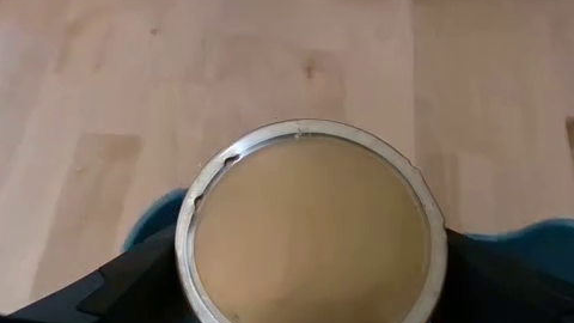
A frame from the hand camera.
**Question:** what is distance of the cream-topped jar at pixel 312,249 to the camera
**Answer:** approx. 8.5 cm

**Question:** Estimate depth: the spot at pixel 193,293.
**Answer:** approx. 8.0 cm

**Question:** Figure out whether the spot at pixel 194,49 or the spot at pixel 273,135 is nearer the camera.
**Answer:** the spot at pixel 273,135

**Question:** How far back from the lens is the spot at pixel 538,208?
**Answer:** approx. 24.3 cm

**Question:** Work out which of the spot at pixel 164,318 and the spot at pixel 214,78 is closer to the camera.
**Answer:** the spot at pixel 164,318

